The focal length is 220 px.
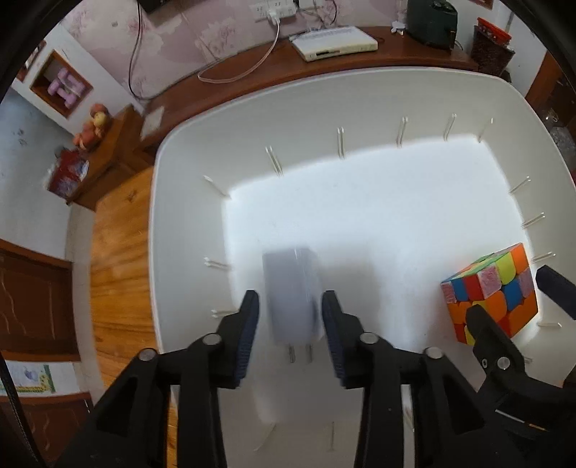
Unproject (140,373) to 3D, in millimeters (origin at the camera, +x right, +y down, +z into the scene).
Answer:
(-51, 46, 53)

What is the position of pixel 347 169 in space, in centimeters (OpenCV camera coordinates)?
(5.1, -6.3, 18.2)

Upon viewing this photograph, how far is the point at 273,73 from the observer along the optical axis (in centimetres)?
65.5

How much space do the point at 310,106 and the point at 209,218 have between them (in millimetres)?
113

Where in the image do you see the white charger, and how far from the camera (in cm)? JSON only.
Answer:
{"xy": [292, 295], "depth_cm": 12.3}

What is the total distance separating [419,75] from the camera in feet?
0.338

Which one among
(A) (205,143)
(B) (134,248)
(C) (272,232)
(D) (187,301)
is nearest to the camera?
(D) (187,301)

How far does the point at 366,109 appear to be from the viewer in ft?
0.448

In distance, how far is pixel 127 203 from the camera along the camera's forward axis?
9.47 inches

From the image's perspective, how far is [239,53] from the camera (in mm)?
766

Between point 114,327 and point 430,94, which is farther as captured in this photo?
point 114,327

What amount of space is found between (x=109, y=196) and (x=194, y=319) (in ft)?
0.961

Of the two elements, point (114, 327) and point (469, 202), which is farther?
point (114, 327)

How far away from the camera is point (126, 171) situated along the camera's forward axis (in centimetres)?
73.2

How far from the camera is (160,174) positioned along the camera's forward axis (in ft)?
0.385

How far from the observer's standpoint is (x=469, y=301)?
0.102m

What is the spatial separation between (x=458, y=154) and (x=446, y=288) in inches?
5.32

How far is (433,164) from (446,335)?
15.0 cm

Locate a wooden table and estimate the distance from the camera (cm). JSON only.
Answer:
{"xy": [119, 252], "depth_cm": 22.4}

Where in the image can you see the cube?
(491, 296)
